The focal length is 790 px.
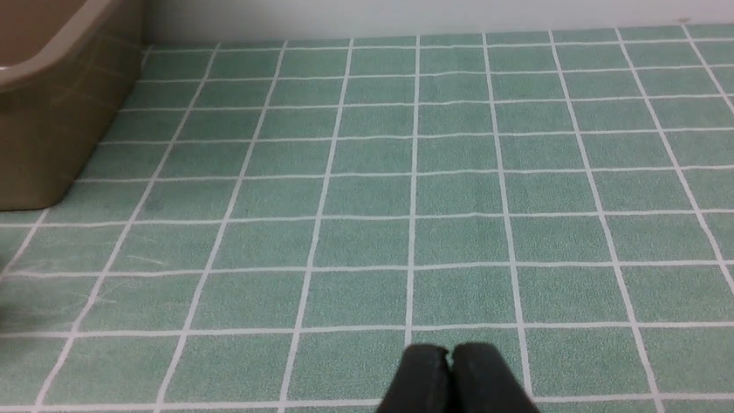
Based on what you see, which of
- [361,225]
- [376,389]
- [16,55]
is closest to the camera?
[376,389]

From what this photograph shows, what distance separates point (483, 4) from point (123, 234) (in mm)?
301

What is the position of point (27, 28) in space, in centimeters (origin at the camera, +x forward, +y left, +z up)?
(55.2, 22.7, 12.0)

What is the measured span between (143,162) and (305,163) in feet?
0.296

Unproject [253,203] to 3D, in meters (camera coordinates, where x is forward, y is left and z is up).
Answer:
(0.403, 0.057, 0.002)

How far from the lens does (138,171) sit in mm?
439

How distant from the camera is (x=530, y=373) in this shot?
0.296m

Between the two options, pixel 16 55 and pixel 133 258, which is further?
pixel 16 55

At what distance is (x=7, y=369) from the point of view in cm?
32.3

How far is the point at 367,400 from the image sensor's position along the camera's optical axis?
293 millimetres

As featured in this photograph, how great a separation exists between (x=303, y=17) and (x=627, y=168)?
275mm

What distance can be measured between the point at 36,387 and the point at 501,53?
34.5cm

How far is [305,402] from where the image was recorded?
0.294m

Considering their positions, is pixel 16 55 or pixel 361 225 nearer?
pixel 361 225

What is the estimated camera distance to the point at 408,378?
103 mm

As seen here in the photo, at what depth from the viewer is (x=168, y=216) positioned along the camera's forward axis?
400mm

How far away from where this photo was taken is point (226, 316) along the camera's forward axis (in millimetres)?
336

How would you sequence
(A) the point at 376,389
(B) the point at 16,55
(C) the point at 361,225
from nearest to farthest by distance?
(A) the point at 376,389 < (C) the point at 361,225 < (B) the point at 16,55

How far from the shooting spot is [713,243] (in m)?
0.344

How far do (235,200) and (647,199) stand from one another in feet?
0.671

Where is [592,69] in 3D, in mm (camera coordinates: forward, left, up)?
(493, -143, 87)

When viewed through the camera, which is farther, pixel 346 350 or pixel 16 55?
pixel 16 55

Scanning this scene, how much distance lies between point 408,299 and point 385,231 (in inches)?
1.93
